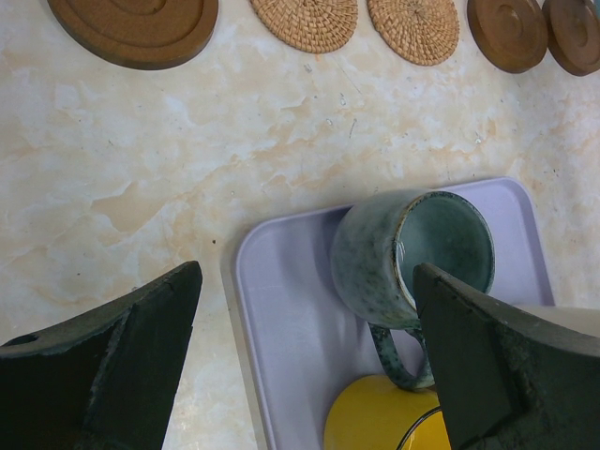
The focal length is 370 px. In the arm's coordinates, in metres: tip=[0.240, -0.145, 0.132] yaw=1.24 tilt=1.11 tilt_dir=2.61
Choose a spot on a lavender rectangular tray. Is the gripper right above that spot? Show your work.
Lavender rectangular tray: pixel (311, 347)
Spot straight below the gripper: (247, 283)
Gap right in the picture ≈ 0.049 m
Gap up in the picture ≈ -0.045 m
Picture right, in the arm's axes = (cos(yaw), sin(yaw)) = (cos(1.24), sin(1.24)) = (0.325, 0.946)
Picture up, in the arm's axes = (-sin(yaw), cos(yaw)) = (-0.946, 0.325)
Move = gap right × picture right + gap up × picture up = 0.049 × (0.325, 0.946) + (-0.045) × (-0.946, 0.325) = (0.058, 0.032) m
New position = tip + move = (0.240, -0.145) + (0.058, 0.032) = (0.298, -0.113) m
Length of the move = √(0.058² + 0.032²) = 0.066 m
Lined up (within 0.02 m)? 0.066 ≥ 0.02, so no
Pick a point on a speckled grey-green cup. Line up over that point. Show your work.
Speckled grey-green cup: pixel (398, 230)
Spot straight below the gripper: (247, 283)
Gap right in the picture ≈ 0.066 m
Gap up in the picture ≈ 0.027 m
Picture right, in the arm's axes = (cos(yaw), sin(yaw)) = (cos(1.24), sin(1.24)) = (0.325, 0.946)
Picture up, in the arm's axes = (-sin(yaw), cos(yaw)) = (-0.946, 0.325)
Move = gap right × picture right + gap up × picture up = 0.066 × (0.325, 0.946) + 0.027 × (-0.946, 0.325) = (-0.004, 0.071) m
New position = tip + move = (0.240, -0.145) + (-0.004, 0.071) = (0.236, -0.074) m
Length of the move = √((-0.004)² + 0.071²) = 0.071 m
Lined up before the move (within 0.02 m)? 0.071 ≥ 0.02, so no
